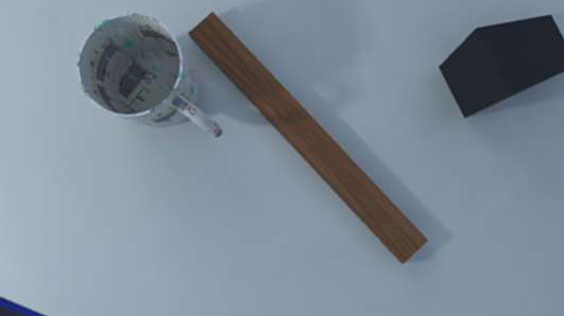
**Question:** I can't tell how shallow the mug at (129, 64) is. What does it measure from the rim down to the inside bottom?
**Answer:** Around 7.8cm

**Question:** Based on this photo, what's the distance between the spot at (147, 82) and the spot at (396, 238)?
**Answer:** Around 25.4cm

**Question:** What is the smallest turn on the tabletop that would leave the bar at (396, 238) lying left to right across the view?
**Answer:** Around 47°

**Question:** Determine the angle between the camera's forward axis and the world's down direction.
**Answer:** Around 6°

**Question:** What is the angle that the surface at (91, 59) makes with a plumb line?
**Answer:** Around 2°

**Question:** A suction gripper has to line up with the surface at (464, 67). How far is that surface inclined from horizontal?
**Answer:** Around 90°

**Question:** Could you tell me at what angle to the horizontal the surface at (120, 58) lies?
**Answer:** Around 87°

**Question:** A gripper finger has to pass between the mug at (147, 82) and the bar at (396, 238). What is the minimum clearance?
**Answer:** Around 1.5cm

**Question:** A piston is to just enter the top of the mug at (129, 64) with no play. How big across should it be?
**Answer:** Around 7.4cm

